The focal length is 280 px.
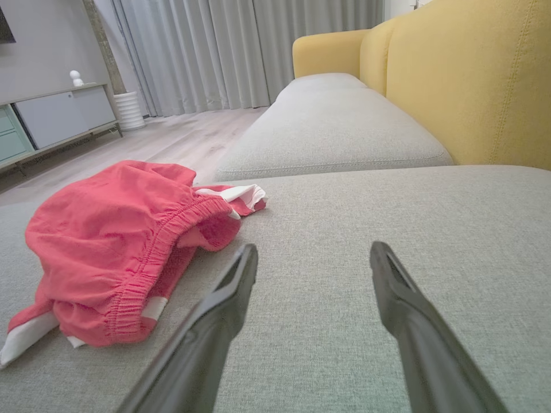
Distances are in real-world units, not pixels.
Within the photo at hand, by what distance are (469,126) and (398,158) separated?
0.166m

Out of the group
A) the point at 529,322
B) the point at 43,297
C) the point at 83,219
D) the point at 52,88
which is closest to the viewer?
the point at 529,322

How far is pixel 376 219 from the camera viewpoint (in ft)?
0.944

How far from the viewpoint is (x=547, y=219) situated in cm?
25.3

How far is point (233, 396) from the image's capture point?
6.35 inches

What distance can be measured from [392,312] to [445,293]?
0.153 meters

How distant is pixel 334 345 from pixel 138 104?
3676 millimetres

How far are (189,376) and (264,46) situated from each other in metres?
3.907

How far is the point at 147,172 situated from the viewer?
0.255 metres

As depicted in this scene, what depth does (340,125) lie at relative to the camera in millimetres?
749

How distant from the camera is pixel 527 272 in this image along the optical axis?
0.196 metres

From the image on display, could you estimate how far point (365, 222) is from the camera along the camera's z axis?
286 mm

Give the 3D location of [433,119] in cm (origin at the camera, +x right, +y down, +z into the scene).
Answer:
(44.3, -24.6, 76.7)

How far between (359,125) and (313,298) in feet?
2.052

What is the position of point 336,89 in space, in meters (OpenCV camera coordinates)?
(0.305, -0.576, 1.419)

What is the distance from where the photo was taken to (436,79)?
0.743 meters

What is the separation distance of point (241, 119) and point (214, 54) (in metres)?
1.052

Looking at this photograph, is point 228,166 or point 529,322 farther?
point 228,166

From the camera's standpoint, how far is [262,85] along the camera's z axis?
365.0cm

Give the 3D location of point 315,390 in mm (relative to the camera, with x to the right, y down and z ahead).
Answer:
(23, 107, 155)

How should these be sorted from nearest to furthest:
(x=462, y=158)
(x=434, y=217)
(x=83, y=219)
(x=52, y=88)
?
(x=83, y=219) < (x=434, y=217) < (x=462, y=158) < (x=52, y=88)

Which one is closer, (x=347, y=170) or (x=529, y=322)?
(x=529, y=322)

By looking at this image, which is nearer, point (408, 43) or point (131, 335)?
point (131, 335)
